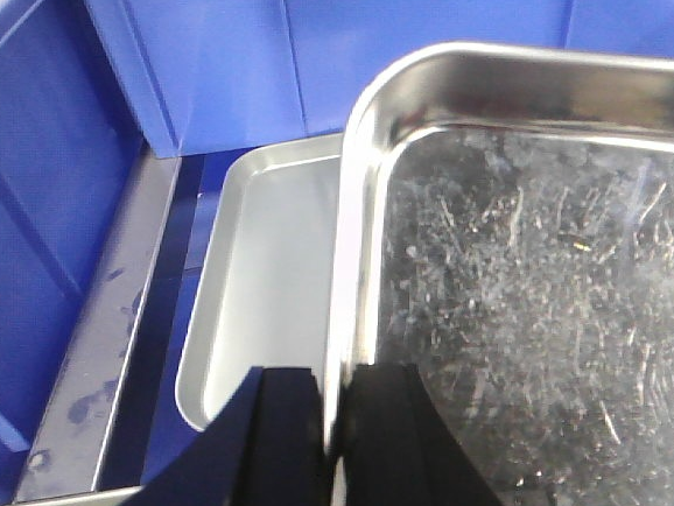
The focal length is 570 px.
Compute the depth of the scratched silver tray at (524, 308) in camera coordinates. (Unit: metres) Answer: 0.169
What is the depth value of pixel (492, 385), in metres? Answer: 0.161
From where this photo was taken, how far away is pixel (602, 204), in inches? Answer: 7.0
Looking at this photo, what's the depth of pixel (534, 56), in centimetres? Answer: 15.8
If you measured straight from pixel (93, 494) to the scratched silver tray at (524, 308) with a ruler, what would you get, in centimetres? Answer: 21.1
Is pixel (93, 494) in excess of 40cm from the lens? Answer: no
